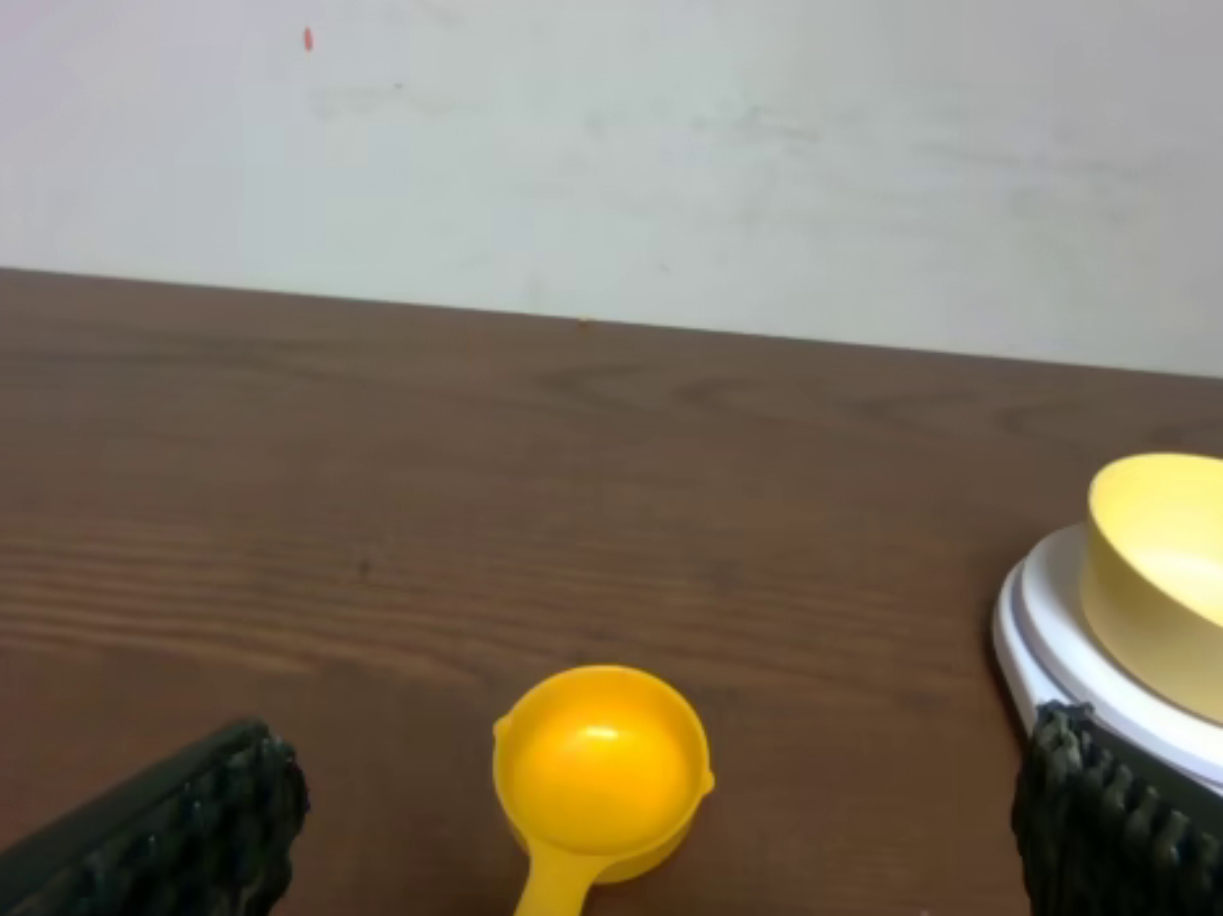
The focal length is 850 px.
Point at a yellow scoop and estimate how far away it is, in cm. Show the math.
Location: (598, 758)
Edges: (594, 666), (611, 879)
Span in the image = sqrt((611 - 594)^2 + (879 - 666)^2) = 214 px
Real span ≈ 6.7 cm
Depth = focal length * real span / span in the image = 850 * 6.7 / 214 = 26.6 cm
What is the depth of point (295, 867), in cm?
24.9
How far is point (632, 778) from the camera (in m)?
0.28
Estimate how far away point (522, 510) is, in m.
0.41
